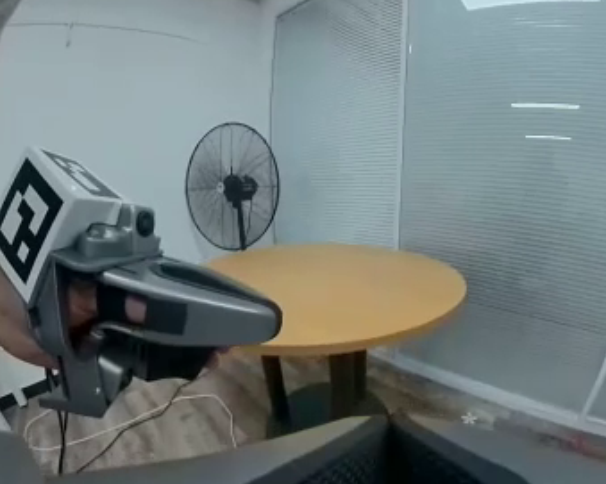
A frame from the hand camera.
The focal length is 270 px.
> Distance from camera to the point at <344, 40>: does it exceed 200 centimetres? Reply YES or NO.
NO.
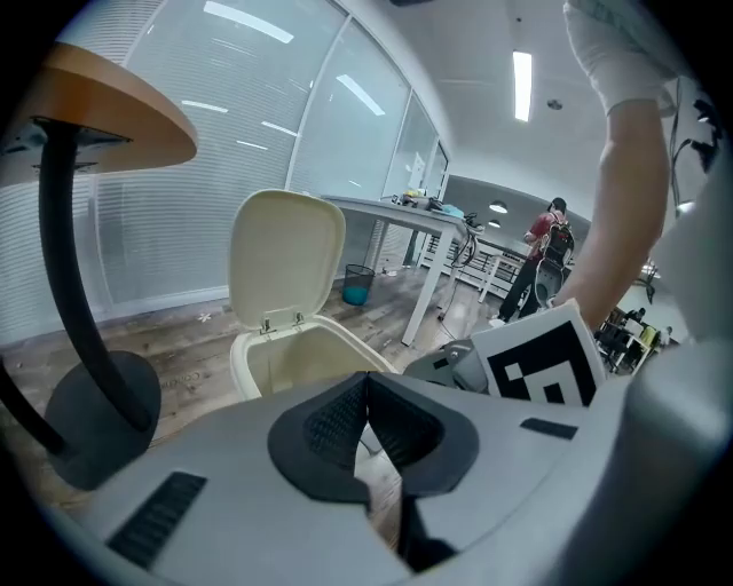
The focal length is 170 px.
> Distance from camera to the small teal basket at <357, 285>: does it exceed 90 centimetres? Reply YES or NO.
YES.
